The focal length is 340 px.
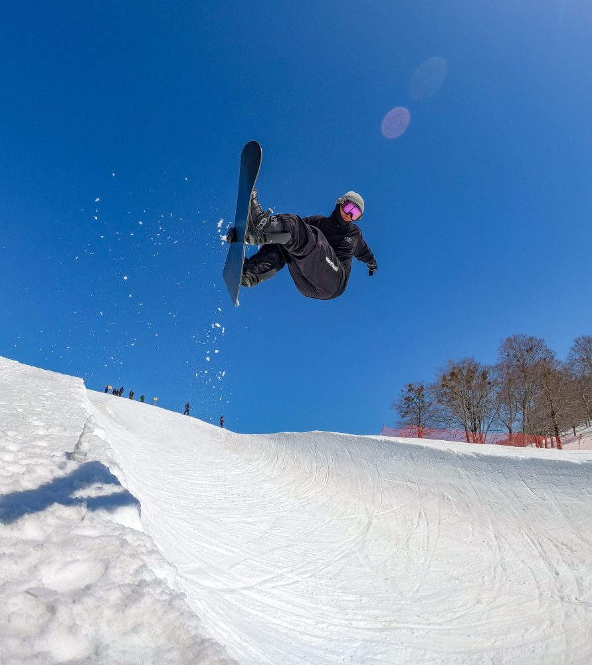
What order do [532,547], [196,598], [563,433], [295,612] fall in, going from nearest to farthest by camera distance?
[196,598], [295,612], [532,547], [563,433]

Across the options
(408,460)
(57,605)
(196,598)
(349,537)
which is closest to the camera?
(57,605)

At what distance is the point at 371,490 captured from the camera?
28.1ft

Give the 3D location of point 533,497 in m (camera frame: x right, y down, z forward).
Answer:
(4.28, 2.97, 6.11)

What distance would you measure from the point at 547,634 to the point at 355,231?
6.28 metres

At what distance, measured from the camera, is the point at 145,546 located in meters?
2.23

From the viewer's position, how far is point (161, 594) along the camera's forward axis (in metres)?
1.79

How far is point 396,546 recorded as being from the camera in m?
6.19

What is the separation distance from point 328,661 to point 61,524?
2.81 meters

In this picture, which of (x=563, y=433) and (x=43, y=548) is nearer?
(x=43, y=548)

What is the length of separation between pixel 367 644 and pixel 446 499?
4331 mm

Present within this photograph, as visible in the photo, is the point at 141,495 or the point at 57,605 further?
the point at 141,495

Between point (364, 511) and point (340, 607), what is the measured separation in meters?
3.73

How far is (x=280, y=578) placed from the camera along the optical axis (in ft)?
15.4

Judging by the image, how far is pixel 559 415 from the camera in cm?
2325

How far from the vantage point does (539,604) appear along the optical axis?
4.32 meters

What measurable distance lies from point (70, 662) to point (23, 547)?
84cm

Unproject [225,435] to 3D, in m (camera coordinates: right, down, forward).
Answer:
(-3.96, 5.77, 19.09)

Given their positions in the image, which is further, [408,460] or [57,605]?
[408,460]

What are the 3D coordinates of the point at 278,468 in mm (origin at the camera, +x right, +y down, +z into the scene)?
(-623, 4904, 12258)

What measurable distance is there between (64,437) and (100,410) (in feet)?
39.4

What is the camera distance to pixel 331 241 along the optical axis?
21.7 ft

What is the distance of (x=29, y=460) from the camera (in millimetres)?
3045
